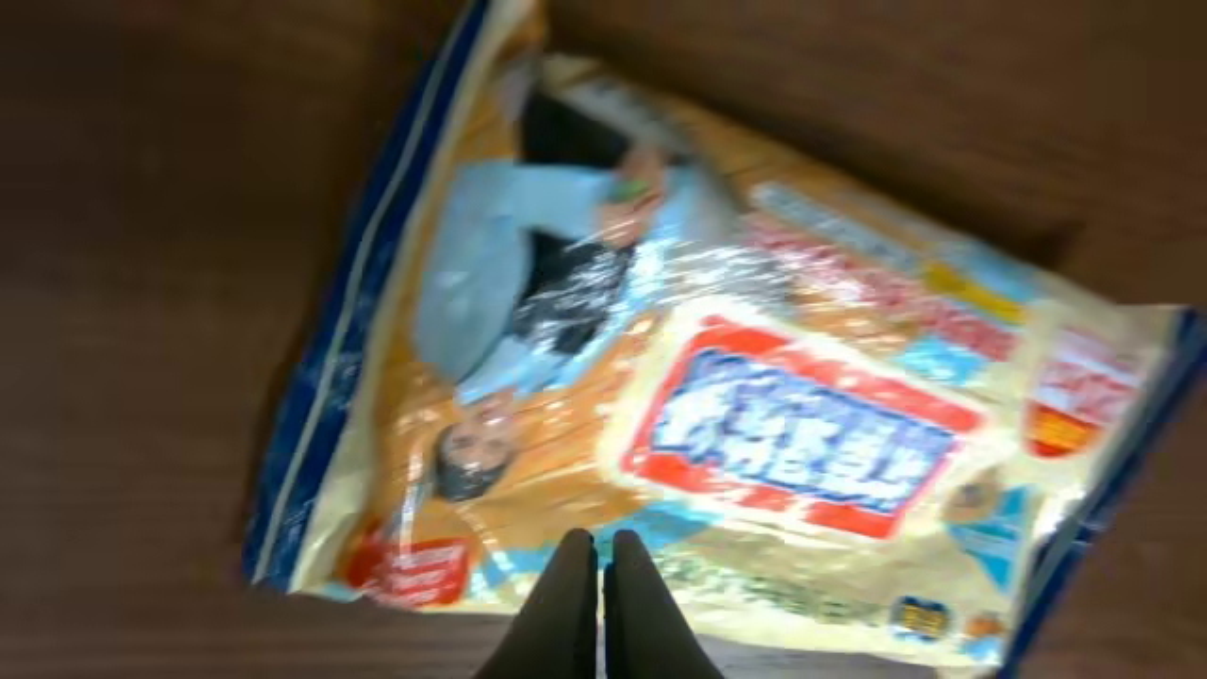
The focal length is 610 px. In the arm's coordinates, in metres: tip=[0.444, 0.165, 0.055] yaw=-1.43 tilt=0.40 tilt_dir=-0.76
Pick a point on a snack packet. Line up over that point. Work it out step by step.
Snack packet: pixel (757, 415)
Where the gripper would land: (547, 477)
Error right in the picture ≈ 0.047 m
Error up in the picture ≈ 0.011 m
Picture right, in the arm's axes = (cos(yaw), sin(yaw)) = (cos(-1.43), sin(-1.43)) = (0.140, -0.990)
Picture up, in the arm's axes = (-sin(yaw), cos(yaw)) = (0.990, 0.140)
Move = error right · picture right + error up · picture up = 0.047 · (0.140, -0.990) + 0.011 · (0.990, 0.140) = (0.017, -0.045) m
New position = tip + move = (0.444, 0.165) + (0.017, -0.045) = (0.461, 0.120) m
Length of the move = √(0.017² + (-0.045)²) = 0.048 m
Lined up before moving (within 0.02 m)? 0.048 ≥ 0.02, so no
